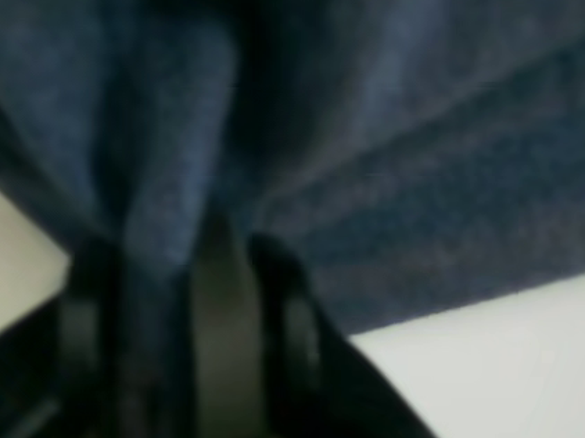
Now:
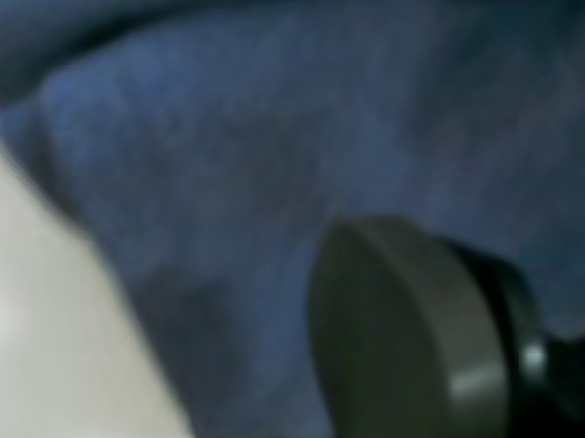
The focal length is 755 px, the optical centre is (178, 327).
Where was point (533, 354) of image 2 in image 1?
on the gripper
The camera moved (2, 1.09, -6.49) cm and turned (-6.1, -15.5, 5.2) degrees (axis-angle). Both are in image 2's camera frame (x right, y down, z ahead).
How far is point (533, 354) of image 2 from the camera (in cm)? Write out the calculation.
Match in image 1: it moves with the camera, so can't triangulate
Depth ≈ 7.6 cm
